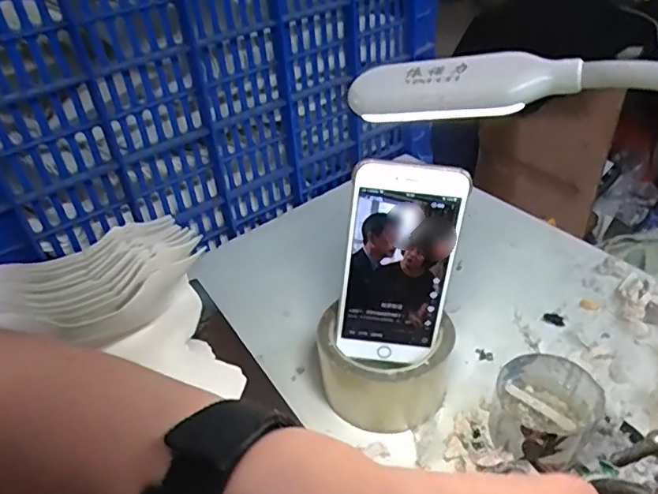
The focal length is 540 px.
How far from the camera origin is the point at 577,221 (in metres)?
1.576

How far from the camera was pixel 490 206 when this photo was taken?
613mm

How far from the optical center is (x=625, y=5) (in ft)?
4.710

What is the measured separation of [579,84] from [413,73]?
0.198 feet

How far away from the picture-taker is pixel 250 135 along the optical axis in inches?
24.05

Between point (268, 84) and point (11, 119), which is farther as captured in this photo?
point (268, 84)

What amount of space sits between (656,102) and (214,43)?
4.791ft

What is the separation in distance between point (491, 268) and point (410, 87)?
1.213 feet

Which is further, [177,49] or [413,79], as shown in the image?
[177,49]

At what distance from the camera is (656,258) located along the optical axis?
76.5cm

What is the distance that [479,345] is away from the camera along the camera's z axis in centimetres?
47.3

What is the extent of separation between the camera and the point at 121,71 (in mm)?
459

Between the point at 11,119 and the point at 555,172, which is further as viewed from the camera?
the point at 555,172

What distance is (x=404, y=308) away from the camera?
0.404 metres

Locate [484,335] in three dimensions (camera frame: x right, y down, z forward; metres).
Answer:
(0.138, 0.079, 0.481)

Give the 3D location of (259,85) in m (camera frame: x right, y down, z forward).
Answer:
(-0.074, -0.171, 0.576)

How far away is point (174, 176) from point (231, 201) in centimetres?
7.4

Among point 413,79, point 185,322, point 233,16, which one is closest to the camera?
point 413,79

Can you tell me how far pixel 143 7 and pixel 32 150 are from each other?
0.501 feet

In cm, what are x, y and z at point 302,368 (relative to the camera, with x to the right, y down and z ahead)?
(-2.3, 10.4, 46.5)

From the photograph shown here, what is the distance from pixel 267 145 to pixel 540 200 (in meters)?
1.247

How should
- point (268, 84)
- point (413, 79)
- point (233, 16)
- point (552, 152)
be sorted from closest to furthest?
point (413, 79), point (233, 16), point (268, 84), point (552, 152)

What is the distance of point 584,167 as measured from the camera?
1.456 metres
